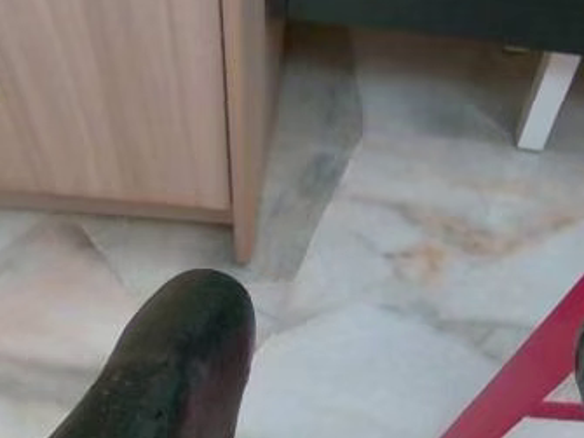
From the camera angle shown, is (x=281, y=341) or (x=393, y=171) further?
(x=393, y=171)

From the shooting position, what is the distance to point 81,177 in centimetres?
75.2

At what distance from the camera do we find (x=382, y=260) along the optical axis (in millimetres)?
851

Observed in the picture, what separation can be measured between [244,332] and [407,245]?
78.1cm

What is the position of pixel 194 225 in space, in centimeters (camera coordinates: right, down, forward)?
(-11.5, 1.0, 86.8)

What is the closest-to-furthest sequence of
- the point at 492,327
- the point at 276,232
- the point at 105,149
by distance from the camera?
1. the point at 105,149
2. the point at 492,327
3. the point at 276,232

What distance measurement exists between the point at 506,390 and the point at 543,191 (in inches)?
20.45

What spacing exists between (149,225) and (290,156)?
0.215 metres

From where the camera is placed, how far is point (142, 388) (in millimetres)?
71

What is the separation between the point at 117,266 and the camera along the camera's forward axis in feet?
2.708

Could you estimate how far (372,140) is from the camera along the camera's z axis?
99.3 centimetres

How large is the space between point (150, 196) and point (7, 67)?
0.179 meters

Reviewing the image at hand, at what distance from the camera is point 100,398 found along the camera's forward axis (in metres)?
0.070

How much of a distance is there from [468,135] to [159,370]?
98.7 centimetres

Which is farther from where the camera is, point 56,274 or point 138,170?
point 56,274

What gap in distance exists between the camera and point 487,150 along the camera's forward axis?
0.994 m

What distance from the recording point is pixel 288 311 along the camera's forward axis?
0.795m

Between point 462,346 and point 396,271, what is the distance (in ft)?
0.407

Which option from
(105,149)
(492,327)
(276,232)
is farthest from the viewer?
(276,232)

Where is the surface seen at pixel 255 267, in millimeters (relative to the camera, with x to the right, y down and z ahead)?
(-41, 58, 835)

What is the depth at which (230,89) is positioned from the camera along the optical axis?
25.66 inches

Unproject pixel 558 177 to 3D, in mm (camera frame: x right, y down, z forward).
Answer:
(372, -59, 966)

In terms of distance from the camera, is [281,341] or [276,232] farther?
[276,232]
